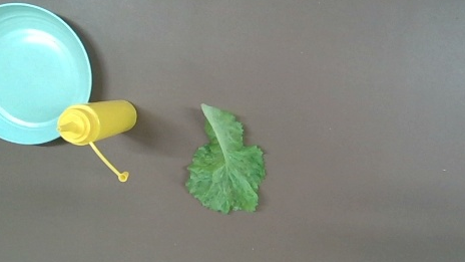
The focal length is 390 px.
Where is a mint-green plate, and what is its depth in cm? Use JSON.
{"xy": [22, 72], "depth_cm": 56.6}
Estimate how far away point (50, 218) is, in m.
0.606
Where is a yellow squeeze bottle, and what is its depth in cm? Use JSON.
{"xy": [97, 120], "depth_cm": 44.5}
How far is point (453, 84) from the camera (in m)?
0.560
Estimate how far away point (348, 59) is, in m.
0.558
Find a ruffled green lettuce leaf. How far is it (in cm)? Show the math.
Location: (226, 168)
Opposite edges: (217, 211), (238, 121)
Size in pixels = √((238 - 217)² + (211 - 121)²) = 92 px
True size ≈ 14.2 cm
Distance = focal length × true size / size in pixels = 390 × 14.2 / 92 = 60.2 cm
